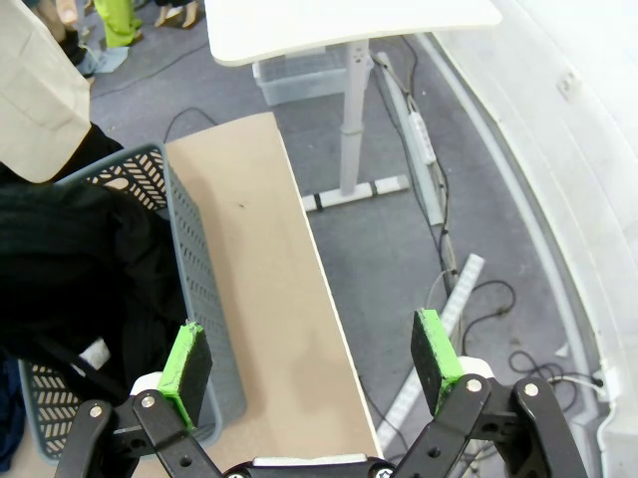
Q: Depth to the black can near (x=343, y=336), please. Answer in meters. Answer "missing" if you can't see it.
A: missing
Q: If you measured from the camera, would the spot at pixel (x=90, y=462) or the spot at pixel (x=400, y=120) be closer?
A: the spot at pixel (x=90, y=462)
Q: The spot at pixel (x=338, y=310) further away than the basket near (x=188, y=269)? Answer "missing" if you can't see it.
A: yes
